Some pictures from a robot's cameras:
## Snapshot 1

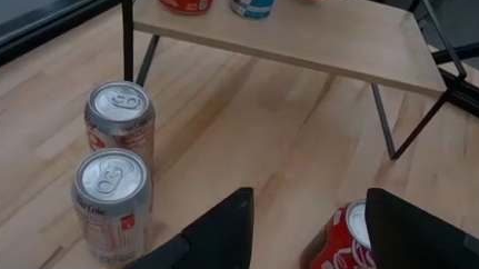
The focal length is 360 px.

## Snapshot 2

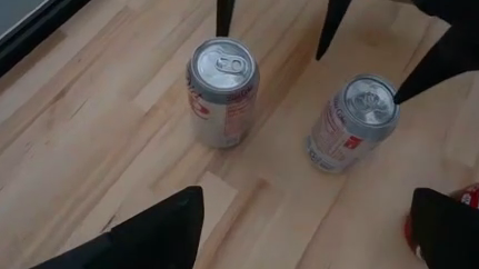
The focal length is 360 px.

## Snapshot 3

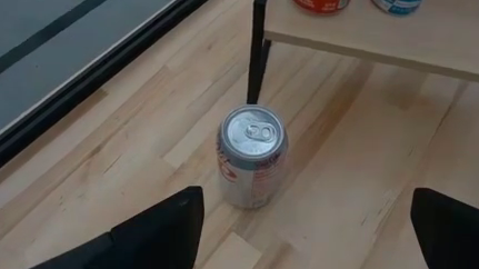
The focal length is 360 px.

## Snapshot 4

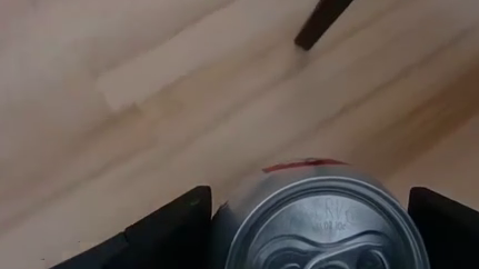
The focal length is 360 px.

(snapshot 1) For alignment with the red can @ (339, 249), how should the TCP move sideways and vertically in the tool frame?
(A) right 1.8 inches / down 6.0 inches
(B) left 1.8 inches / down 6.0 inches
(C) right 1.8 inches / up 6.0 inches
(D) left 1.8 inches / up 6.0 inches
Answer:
A
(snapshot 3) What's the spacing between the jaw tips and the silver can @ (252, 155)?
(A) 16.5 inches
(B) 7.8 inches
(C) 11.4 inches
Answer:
B
